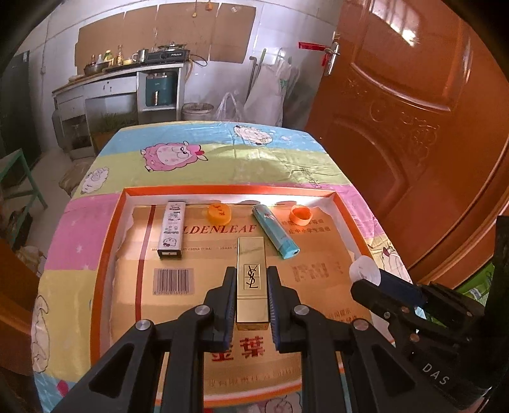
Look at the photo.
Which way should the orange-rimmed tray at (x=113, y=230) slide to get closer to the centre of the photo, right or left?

right

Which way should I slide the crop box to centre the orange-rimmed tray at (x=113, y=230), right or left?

left

